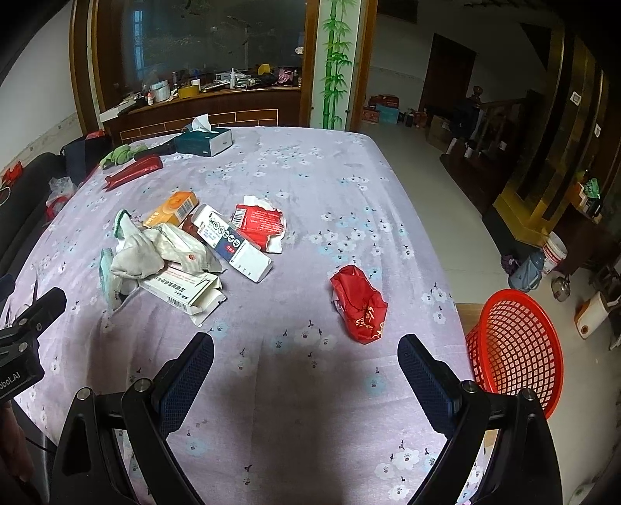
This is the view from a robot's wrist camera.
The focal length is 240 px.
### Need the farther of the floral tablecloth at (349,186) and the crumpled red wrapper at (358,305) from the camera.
The floral tablecloth

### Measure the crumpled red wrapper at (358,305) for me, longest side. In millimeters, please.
Roughly 85 millimeters

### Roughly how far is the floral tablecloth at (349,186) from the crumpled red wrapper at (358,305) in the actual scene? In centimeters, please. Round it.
Roughly 29 centimeters

